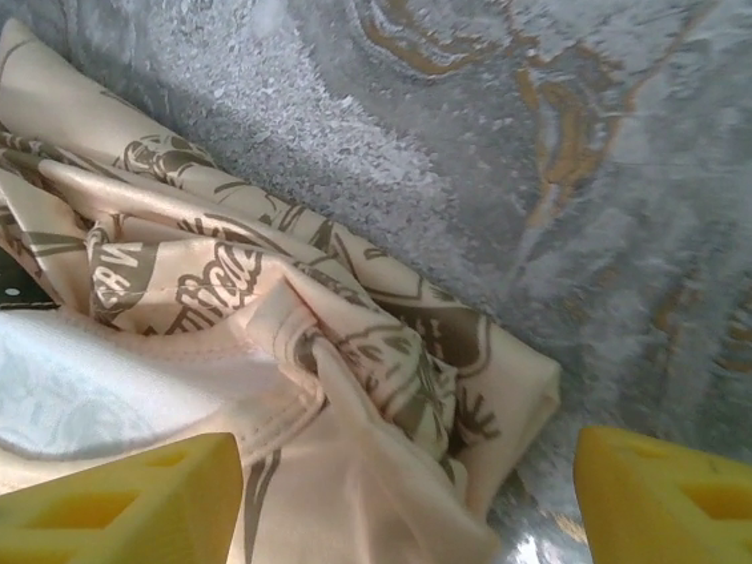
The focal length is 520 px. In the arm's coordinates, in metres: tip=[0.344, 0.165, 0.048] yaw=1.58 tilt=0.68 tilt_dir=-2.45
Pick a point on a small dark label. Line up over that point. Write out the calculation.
Small dark label: at (5, 285)
Going straight down, the gripper lands at: (408, 455)
Gap right in the image ≈ -0.109 m
Gap up in the image ≈ 0.033 m
Image right, in the arm's axes = (cos(yaw), sin(yaw)) = (cos(1.58), sin(1.58)) = (-0.009, 1.000)
Image up, in the arm's axes = (-sin(yaw), cos(yaw)) = (-1.000, -0.009)
Move = gap right × image right + gap up × image up = -0.109 × (-0.009, 1.000) + 0.033 × (-1.000, -0.009) = (-0.032, -0.109) m
New position = tip + move = (0.344, 0.165) + (-0.032, -0.109) = (0.312, 0.056) m
Distance to move = √((-0.032)² + (-0.109)²) = 0.114 m
Already lined up (within 0.02 m)? 0.114 ≥ 0.02, so no
